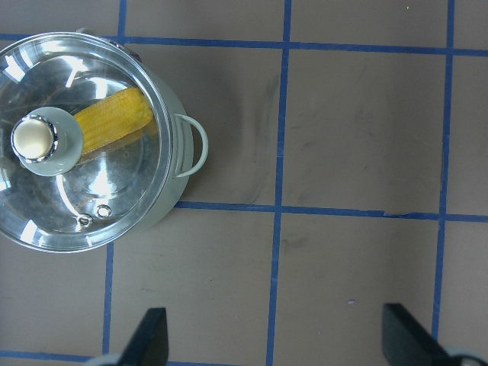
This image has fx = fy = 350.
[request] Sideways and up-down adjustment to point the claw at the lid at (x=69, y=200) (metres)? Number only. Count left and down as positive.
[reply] 0.223, -0.014
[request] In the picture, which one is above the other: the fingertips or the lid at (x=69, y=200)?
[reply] the lid at (x=69, y=200)
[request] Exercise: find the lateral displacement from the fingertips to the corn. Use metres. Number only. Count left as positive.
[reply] 0.159
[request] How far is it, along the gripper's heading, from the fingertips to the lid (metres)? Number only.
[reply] 0.262
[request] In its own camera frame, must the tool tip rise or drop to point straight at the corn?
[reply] up
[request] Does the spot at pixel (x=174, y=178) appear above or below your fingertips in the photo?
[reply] above
